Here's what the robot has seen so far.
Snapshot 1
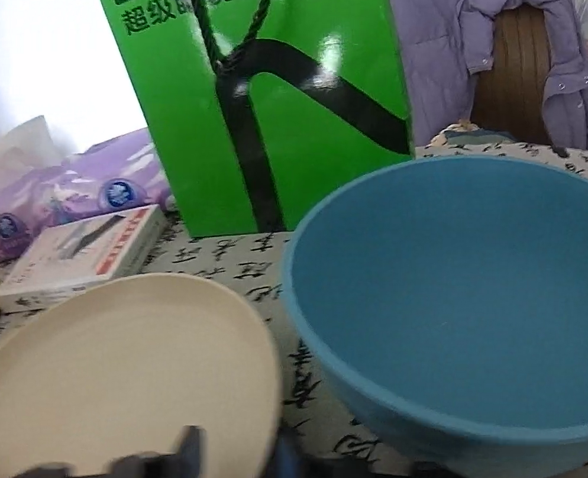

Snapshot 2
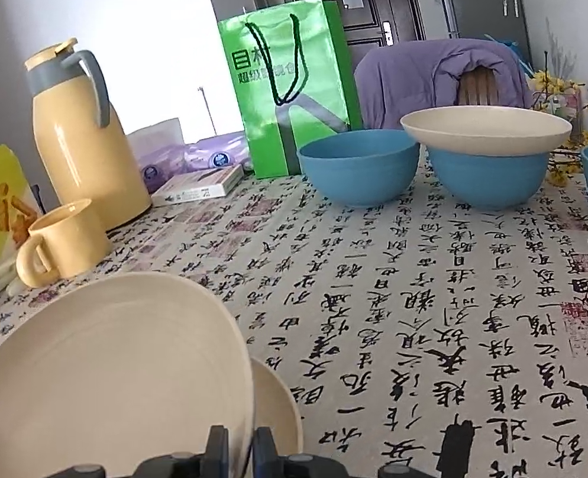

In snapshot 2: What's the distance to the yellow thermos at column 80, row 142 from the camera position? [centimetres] 58.9
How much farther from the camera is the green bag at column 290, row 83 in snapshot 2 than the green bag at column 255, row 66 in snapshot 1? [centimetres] 38.5
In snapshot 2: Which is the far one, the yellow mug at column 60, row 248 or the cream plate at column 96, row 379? yellow mug
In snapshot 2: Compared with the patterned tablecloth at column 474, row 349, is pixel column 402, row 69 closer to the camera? no
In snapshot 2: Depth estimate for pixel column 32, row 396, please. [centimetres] 18.3
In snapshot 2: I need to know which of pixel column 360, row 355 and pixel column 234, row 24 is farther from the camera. pixel column 234, row 24
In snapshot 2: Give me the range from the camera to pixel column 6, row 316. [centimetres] 45.1
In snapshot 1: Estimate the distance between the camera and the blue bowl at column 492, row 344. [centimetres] 17.7
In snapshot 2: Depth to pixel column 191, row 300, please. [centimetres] 18.1
